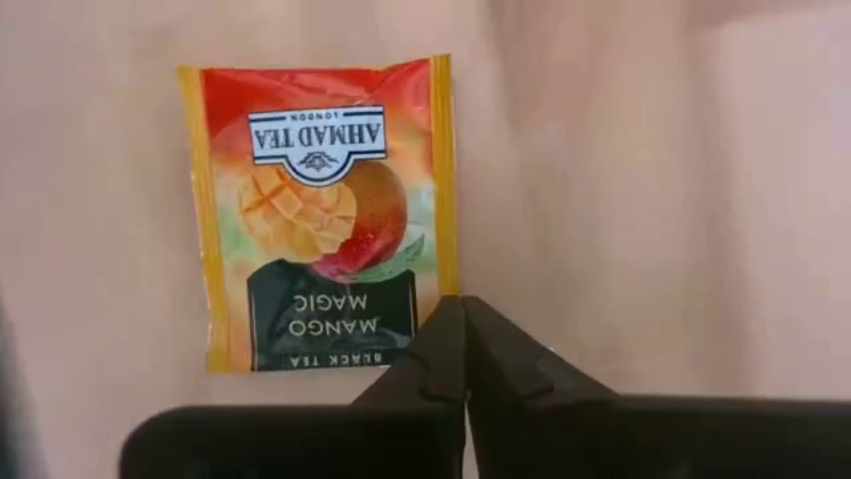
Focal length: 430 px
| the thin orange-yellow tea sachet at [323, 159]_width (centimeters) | 6.0 |
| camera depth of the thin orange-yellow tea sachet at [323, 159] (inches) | 3.9 |
